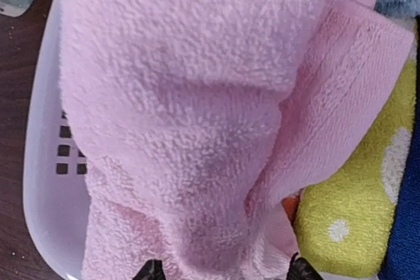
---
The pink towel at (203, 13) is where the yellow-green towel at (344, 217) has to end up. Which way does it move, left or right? left
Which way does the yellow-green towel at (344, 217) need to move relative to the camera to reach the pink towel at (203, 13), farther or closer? closer
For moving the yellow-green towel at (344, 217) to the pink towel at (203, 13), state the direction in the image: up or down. up
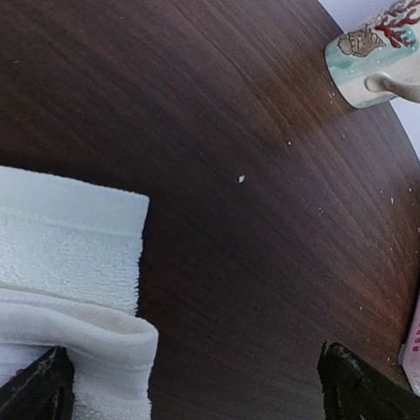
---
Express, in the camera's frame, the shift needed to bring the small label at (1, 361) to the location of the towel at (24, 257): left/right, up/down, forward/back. 0.8 centimeters to the right, 3.6 centimeters up, 1.1 centimeters forward
